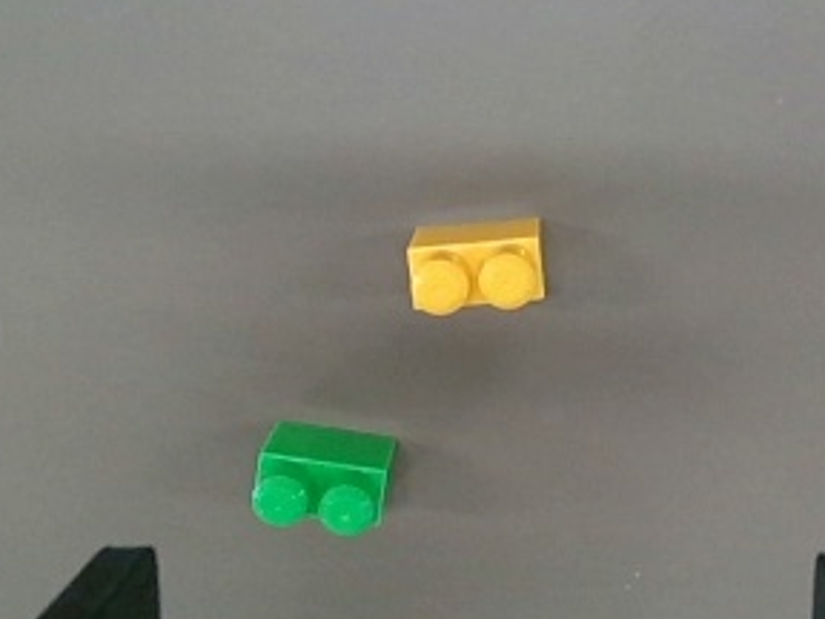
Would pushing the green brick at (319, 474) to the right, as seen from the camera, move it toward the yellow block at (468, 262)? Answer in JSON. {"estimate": "yes"}
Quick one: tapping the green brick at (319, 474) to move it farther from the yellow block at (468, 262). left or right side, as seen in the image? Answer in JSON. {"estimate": "right"}
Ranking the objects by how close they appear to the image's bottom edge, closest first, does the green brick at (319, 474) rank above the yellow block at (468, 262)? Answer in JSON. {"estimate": "yes"}
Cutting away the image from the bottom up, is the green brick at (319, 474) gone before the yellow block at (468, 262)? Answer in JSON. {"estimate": "yes"}
